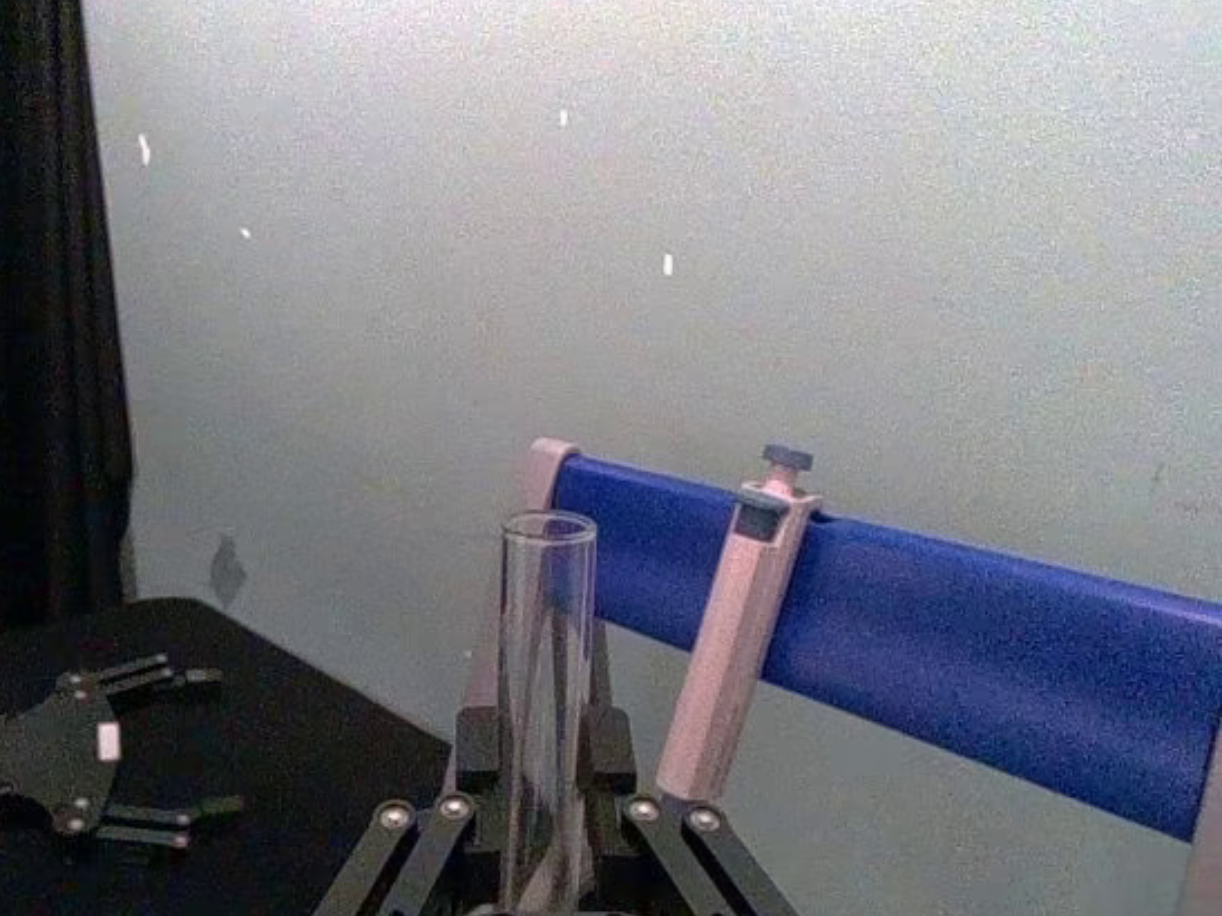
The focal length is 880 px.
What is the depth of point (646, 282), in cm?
49.7
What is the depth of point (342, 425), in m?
0.710
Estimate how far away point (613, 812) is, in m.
0.139
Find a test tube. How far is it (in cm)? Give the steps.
Position in the image: (548, 544)
Endpoints: (499, 709), (584, 711)
Span in pixels = √((584 − 499)² + (711 − 709)²) = 85 px
Actual span ≈ 1.4 cm
Depth = focal length × actual span ÷ span in pixels = 880 × 1.4 ÷ 85 = 14.5 cm
